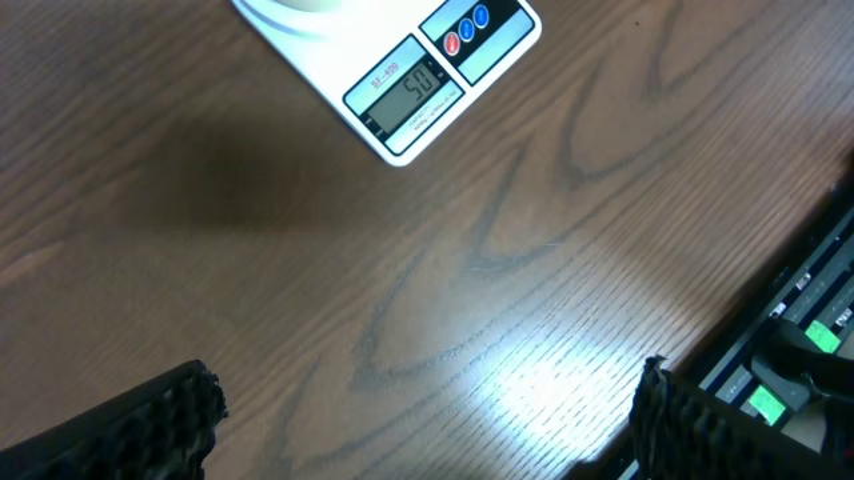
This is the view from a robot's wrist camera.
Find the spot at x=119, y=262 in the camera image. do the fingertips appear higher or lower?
lower
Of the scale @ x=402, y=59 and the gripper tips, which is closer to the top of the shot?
the scale @ x=402, y=59
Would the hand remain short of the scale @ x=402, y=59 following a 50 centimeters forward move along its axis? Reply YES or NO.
NO
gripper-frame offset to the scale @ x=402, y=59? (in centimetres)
1.9 centimeters to the left, 5.4 centimeters up and 25.0 centimeters forward
